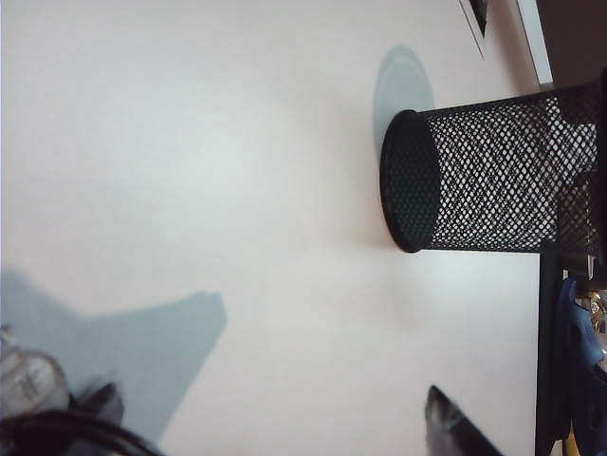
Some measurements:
what is distance of the black basket at (474, 181) to the camera -> I'd estimate 22.8 cm.
What's the as-the-crow-flies distance from the spot at pixel (232, 209) to the spot at pixel (71, 301)? -> They're about 5.5 cm apart.
Is the spot at pixel (74, 38) nearer to the camera than the spot at pixel (294, 241), or the other way round? -> The closer one is the spot at pixel (74, 38).
